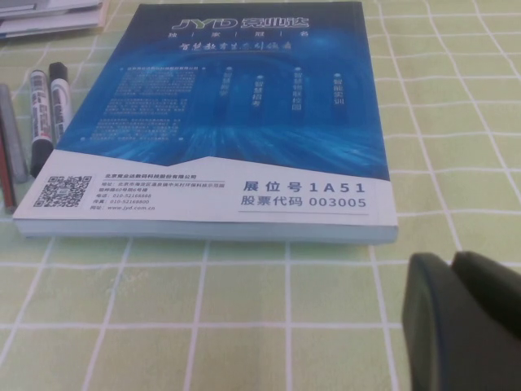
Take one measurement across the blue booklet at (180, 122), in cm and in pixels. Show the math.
Physical size ≈ 20.5 cm
Endpoints: (72, 122), (379, 122)
Size in the image = 379 − 72 = 307 px
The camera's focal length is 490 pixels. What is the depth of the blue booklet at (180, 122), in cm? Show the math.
Distance = focal length × physical size / size in the image = 490 × 20.5 / 307 = 32.7 cm
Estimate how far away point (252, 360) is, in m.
0.23
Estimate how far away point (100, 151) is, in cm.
31.1
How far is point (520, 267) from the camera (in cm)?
26.1
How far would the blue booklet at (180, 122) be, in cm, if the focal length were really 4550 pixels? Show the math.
Distance = focal length × physical size / size in the image = 4550 × 20.5 / 307 = 303.8 cm
